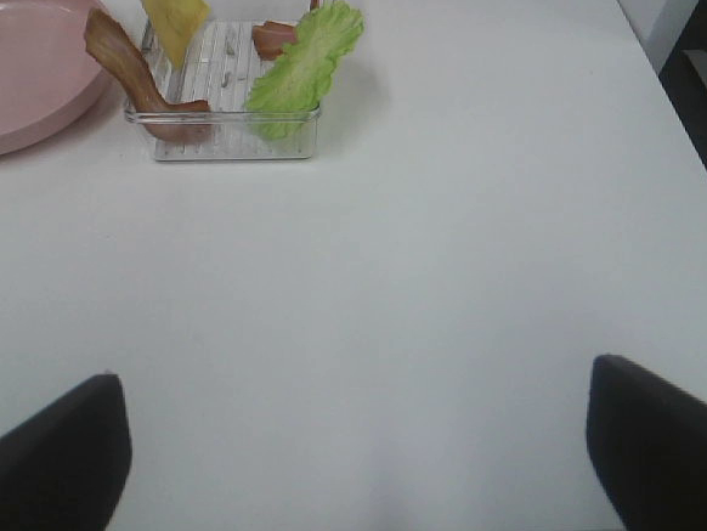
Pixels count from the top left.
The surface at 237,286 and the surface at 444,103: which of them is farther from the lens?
The surface at 444,103
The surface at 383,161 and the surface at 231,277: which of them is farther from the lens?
The surface at 383,161
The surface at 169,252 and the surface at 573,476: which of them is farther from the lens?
The surface at 169,252
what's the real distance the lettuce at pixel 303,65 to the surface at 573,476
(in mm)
~317 mm
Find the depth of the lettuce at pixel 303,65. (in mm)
~436 mm
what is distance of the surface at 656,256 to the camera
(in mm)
~401 mm
